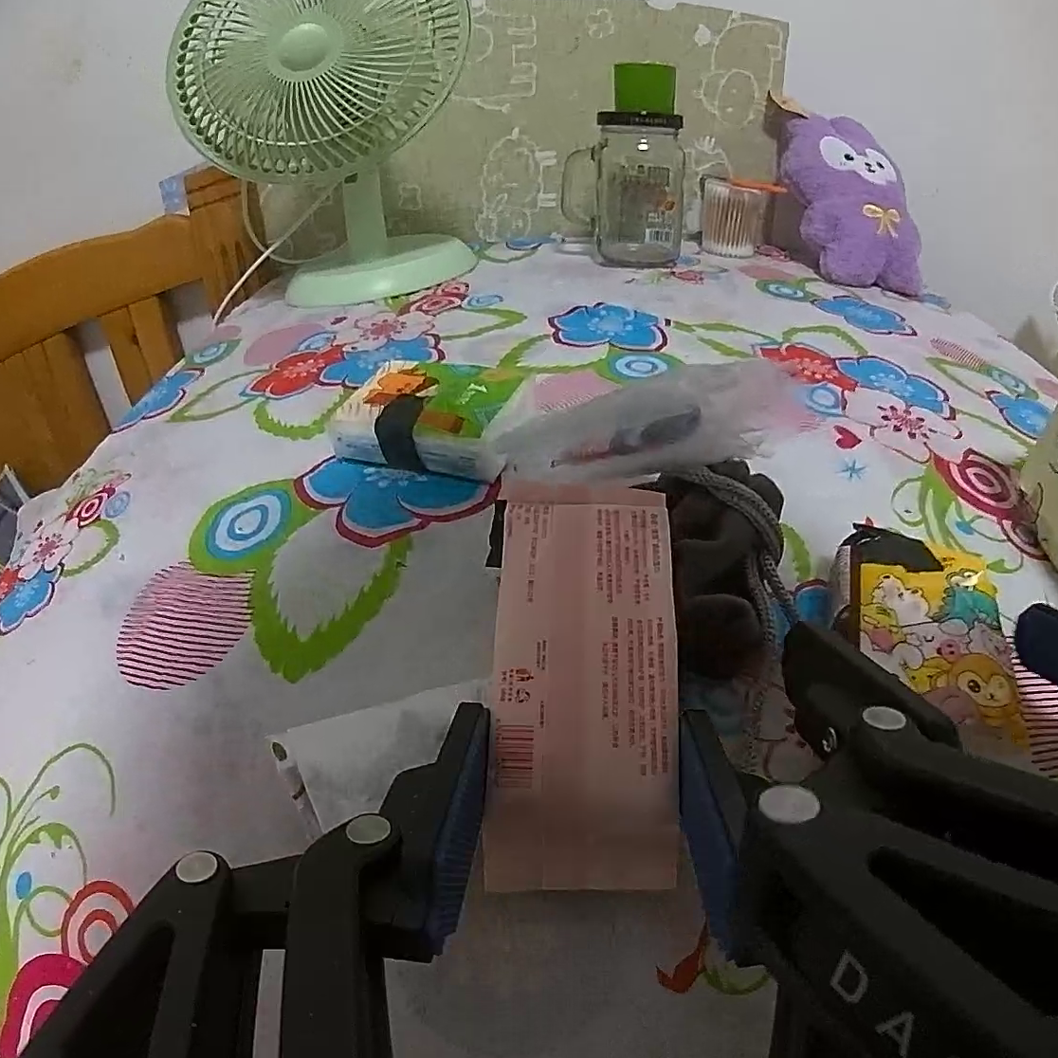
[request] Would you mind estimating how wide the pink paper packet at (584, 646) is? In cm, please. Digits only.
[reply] 3.8
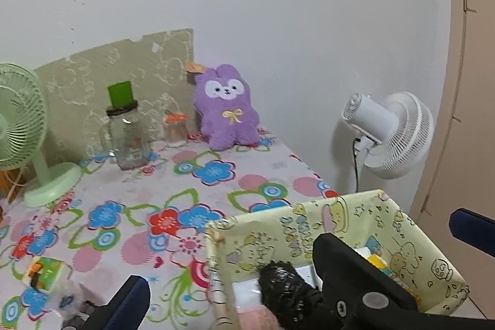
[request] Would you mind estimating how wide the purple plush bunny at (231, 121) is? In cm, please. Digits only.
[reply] 11.6
